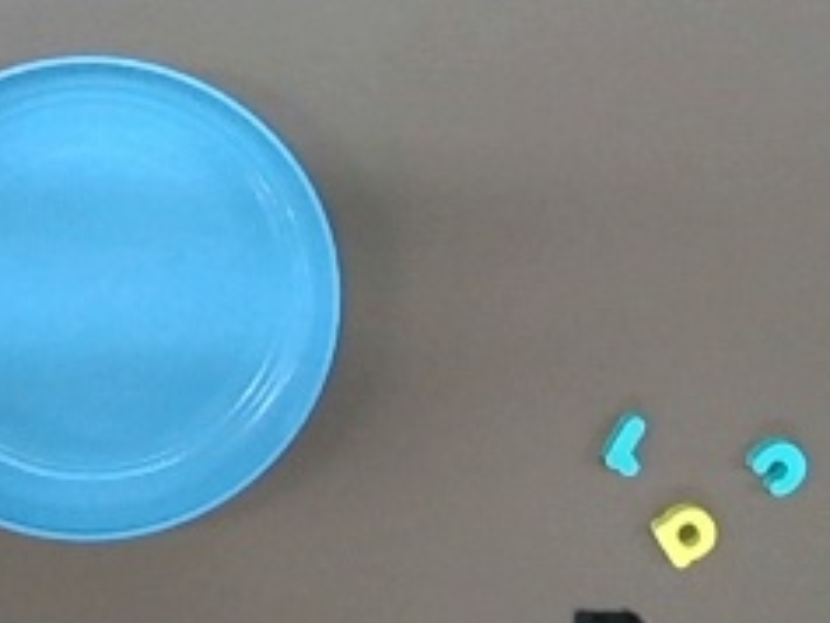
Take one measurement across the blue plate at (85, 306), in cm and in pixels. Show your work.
Actual span ≈ 19.6 cm
Edges: (87, 61), (87, 540)
Span in pixels = 540 - 61 = 479 px
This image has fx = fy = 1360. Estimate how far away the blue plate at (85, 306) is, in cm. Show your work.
Depth = focal length * actual span / span in pixels = 1360 * 19.6 / 479 = 55.6 cm
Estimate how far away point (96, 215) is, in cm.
55.4
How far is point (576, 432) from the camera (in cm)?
59.3
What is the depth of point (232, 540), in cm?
58.6
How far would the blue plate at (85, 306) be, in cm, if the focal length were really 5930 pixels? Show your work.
Depth = focal length * actual span / span in pixels = 5930 * 19.6 / 479 = 242.6 cm
